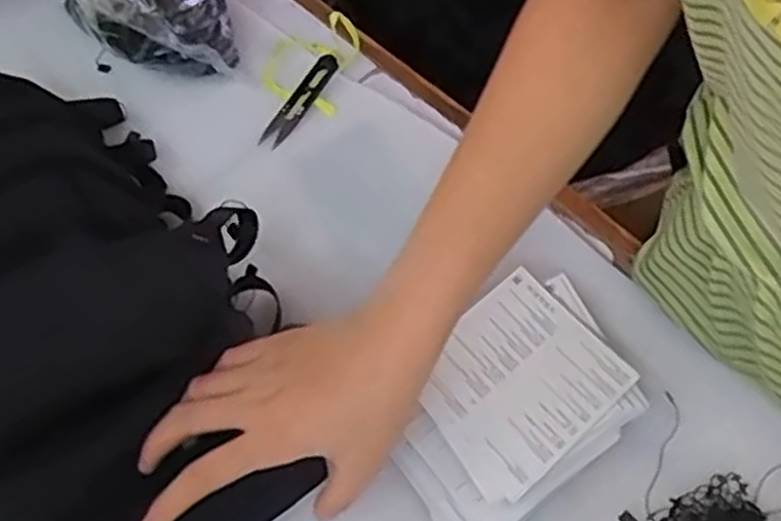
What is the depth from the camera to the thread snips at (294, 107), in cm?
65.1
